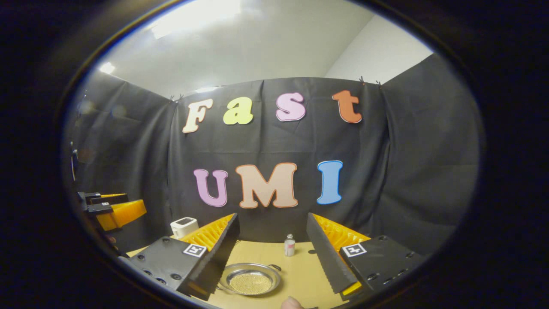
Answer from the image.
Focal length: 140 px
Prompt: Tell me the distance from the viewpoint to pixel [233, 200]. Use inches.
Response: 32.9 inches

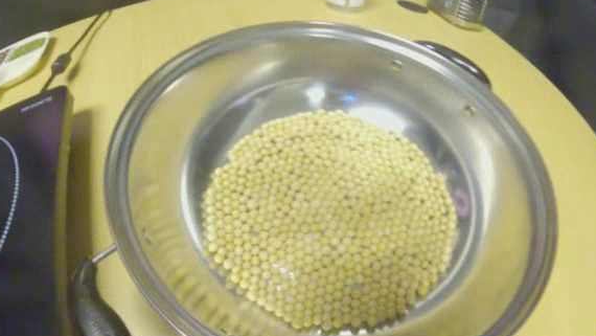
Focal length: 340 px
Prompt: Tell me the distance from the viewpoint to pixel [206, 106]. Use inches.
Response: 9.4 inches

